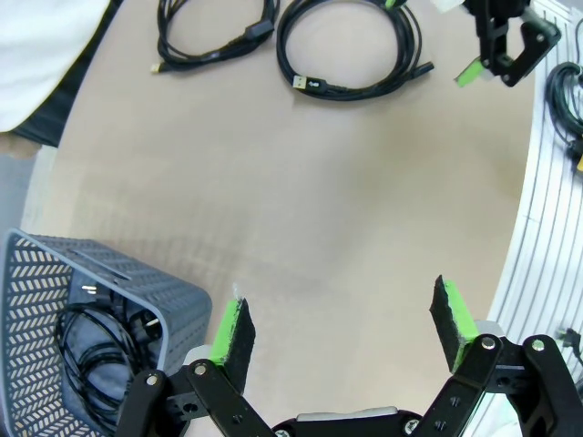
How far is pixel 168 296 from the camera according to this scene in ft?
0.917

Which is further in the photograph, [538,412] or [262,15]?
[262,15]

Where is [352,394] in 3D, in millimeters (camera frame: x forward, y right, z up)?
(333, 66, -190)

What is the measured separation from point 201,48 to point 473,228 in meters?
0.383

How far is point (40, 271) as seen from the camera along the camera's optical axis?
0.307 meters

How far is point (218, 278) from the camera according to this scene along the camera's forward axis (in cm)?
35.1

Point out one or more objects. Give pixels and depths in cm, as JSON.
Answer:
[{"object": "grey basket", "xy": [178, 314], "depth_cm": 25.8}]

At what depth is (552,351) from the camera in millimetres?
74

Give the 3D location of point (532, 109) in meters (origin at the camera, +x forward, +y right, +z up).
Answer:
(0.317, 0.296, 0.142)

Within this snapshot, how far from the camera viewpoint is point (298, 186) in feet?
1.130

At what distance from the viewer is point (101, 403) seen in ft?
1.186

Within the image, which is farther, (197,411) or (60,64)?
(60,64)

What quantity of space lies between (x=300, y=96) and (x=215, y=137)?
104mm

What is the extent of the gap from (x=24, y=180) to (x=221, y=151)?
185.9 cm

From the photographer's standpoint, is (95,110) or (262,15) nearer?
(262,15)

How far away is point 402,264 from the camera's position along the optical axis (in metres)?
0.331

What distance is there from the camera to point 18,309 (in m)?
0.278

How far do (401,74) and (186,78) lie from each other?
9.91 inches
